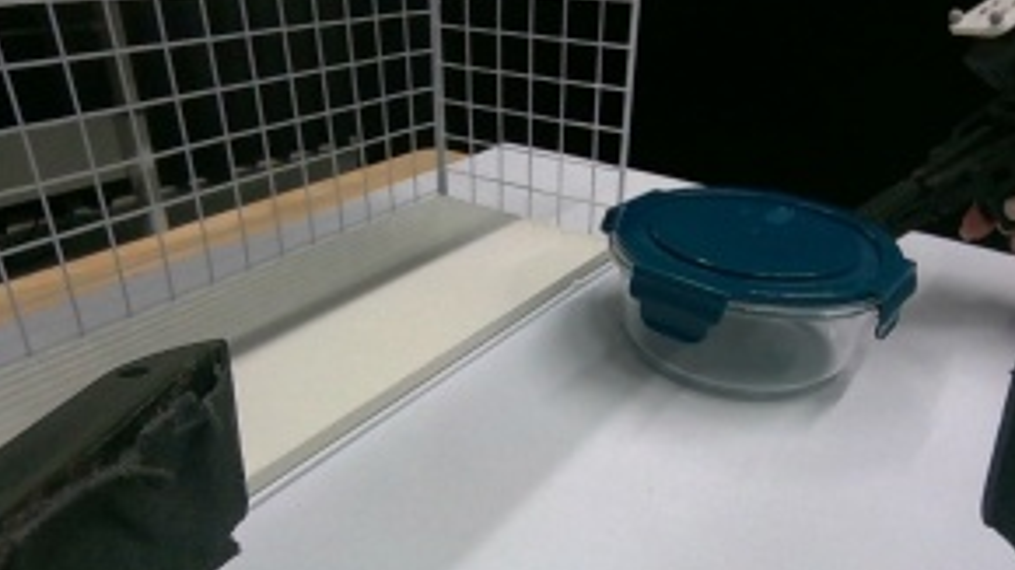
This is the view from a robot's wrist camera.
In a top-bottom mirrored copy of this photo, which side shows the dark teal clip-on lid, left or right?
right
If only the right half of the picture were kept, would the dark teal clip-on lid be cropped out?
no
The container near column 768, row 281 lands on which side, left or right, if the image is flipped top-to-bottom?
right
If x were measured leftward from the right edge, which of the container near column 768, row 281 and the image centre would have the higher x, the object or the centre?
the centre
